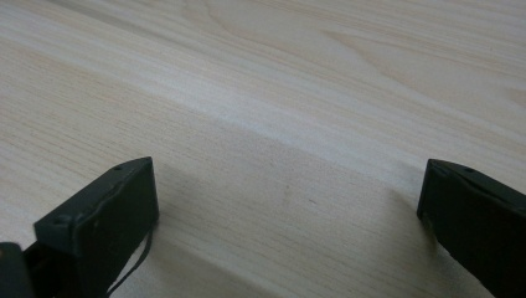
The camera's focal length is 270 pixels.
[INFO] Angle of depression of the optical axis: 63 degrees
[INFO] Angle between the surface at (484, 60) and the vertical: 90 degrees
